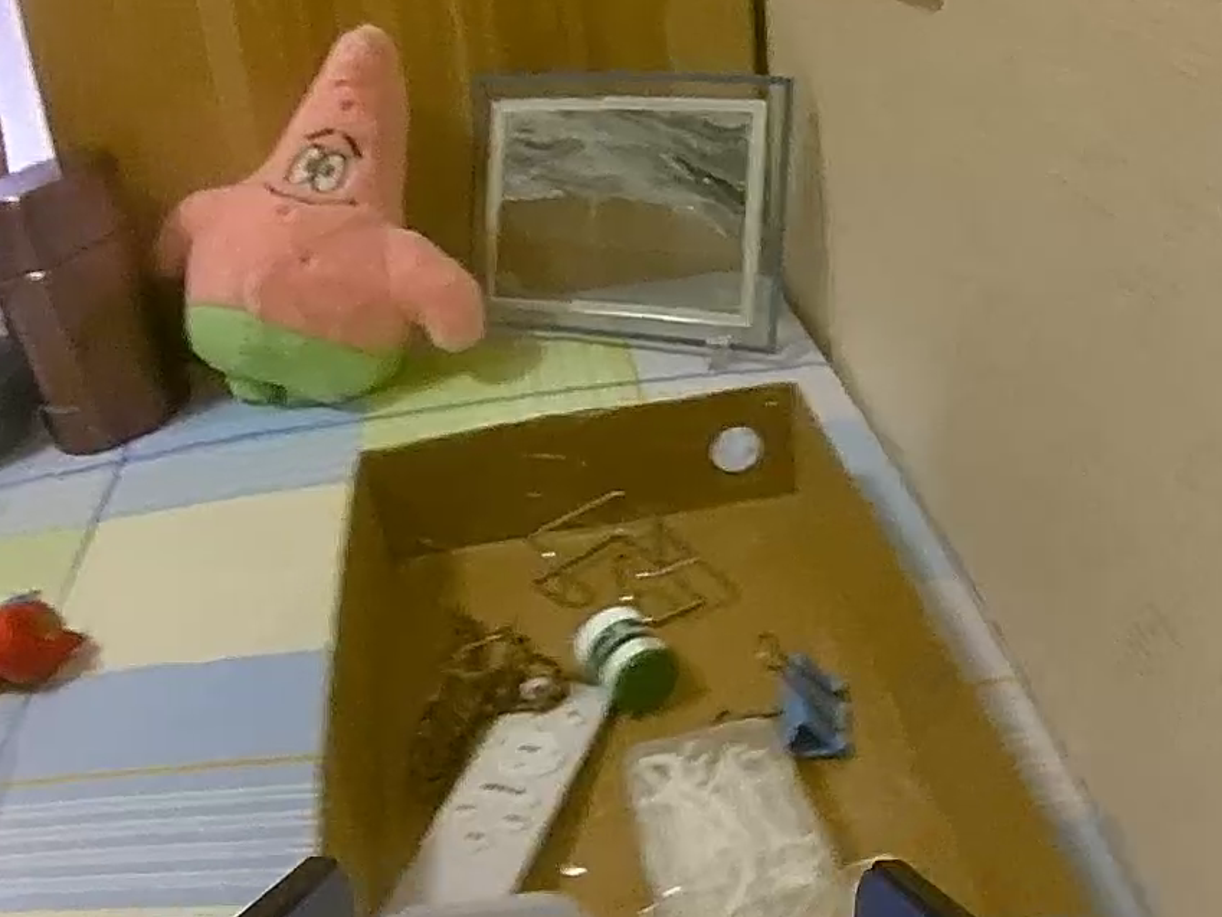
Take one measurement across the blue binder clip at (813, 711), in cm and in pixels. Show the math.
Actual size ≈ 4.2 cm
Edges: (808, 657), (819, 760)
Apparent size = √((819 − 808)² + (760 − 657)²) = 104 px
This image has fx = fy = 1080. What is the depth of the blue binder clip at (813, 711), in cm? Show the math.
Depth = focal length × actual size ÷ apparent size = 1080 × 4.2 ÷ 104 = 43.6 cm
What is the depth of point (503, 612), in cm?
49.4
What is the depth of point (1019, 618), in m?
0.432
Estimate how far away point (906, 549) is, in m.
0.510
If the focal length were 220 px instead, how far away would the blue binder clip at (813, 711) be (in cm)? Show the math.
Depth = focal length × actual size ÷ apparent size = 220 × 4.2 ÷ 104 = 8.9 cm
